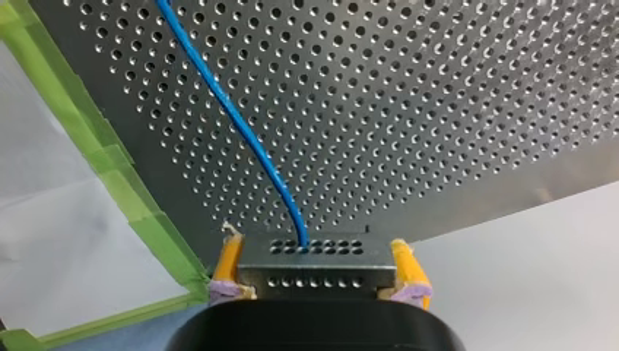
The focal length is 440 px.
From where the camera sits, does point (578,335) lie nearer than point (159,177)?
Nope.
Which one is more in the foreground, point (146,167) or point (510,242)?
Point (146,167).
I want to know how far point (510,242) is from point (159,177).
40.8 centimeters.
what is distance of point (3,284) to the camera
55.5 centimeters.
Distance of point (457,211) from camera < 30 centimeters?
Nope.
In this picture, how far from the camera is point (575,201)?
49.5 centimeters.
